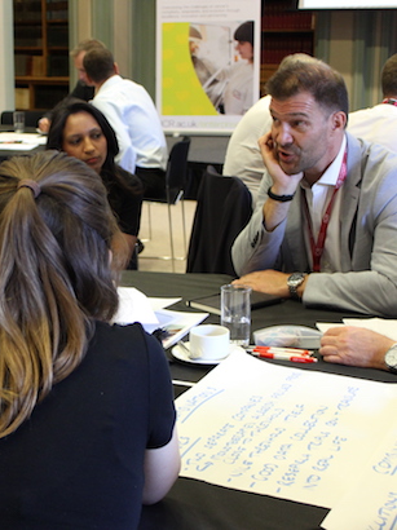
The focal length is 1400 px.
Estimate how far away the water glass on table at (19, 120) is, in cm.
773.5
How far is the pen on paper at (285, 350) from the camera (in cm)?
291.4
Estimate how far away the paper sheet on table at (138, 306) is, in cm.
307.2
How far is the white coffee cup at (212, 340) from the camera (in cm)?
286.4
